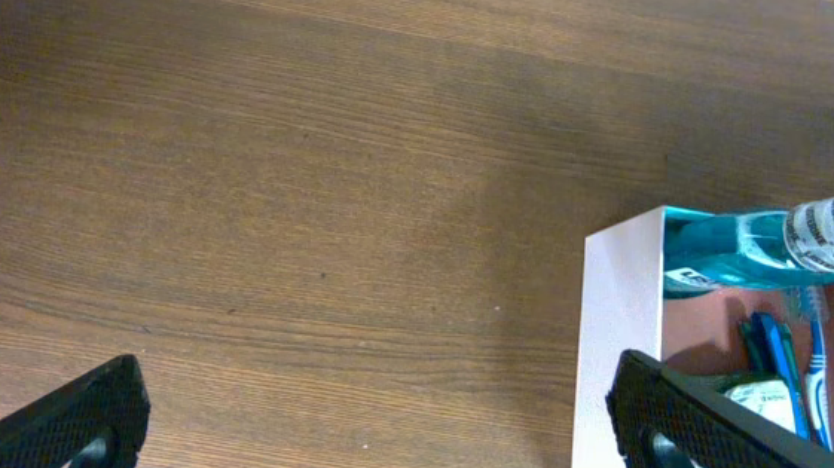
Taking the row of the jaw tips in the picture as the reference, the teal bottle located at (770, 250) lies above it.
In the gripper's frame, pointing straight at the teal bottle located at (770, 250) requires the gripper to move down.
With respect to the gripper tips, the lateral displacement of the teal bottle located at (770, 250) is 18.6 cm right.
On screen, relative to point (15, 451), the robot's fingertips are higher.
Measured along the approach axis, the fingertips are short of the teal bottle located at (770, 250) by 12.7 cm.
